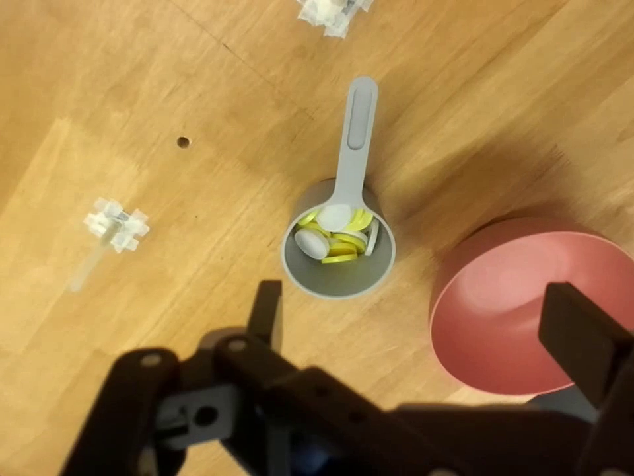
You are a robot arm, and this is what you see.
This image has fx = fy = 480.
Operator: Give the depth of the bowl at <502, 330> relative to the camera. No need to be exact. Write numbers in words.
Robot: eighteen inches
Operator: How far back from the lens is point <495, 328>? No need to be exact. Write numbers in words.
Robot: eighteen inches
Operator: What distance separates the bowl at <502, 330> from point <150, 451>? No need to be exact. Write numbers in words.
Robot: seventeen inches
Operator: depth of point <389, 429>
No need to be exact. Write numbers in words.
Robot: three inches
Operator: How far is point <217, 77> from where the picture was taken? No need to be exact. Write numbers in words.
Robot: fourteen inches
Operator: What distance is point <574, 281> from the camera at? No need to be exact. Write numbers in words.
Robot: seventeen inches
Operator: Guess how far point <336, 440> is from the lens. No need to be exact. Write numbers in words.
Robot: three inches
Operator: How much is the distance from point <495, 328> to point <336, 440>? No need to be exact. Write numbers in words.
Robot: sixteen inches
